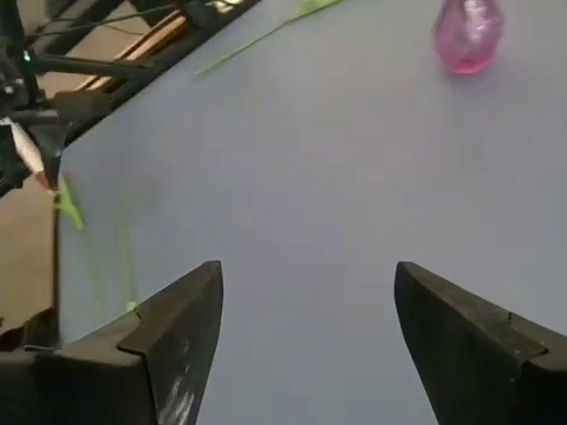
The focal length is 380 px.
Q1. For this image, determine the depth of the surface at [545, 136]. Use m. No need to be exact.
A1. The surface at [545, 136] is at a depth of 0.33 metres.

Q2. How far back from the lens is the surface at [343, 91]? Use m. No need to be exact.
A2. Relative to the camera, the surface at [343, 91] sits at a depth of 0.46 metres.

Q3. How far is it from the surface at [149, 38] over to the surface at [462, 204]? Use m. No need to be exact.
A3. A string stretched from the surface at [149, 38] to the surface at [462, 204] would measure 0.61 metres.

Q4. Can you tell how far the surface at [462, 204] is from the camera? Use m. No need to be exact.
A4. The surface at [462, 204] appears at a camera distance of 0.34 metres.

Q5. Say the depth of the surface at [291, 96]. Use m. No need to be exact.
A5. Looking through the camera, the surface at [291, 96] is about 0.50 metres away.

